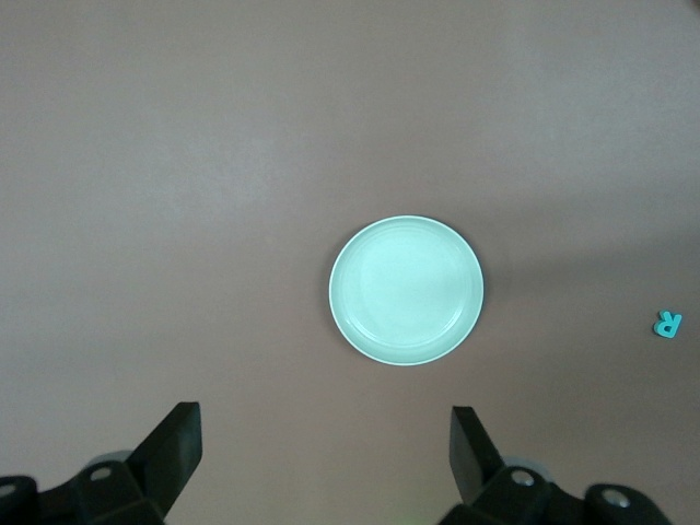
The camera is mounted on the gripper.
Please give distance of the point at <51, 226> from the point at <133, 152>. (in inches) roughly 6 inches
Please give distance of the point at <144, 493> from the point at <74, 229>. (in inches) roughly 22 inches
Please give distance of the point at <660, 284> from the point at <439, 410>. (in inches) roughly 14 inches
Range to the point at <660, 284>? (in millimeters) roughly 565 millimeters
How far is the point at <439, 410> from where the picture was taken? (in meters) roughly 0.60 meters
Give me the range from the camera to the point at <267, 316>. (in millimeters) roughly 586 millimeters
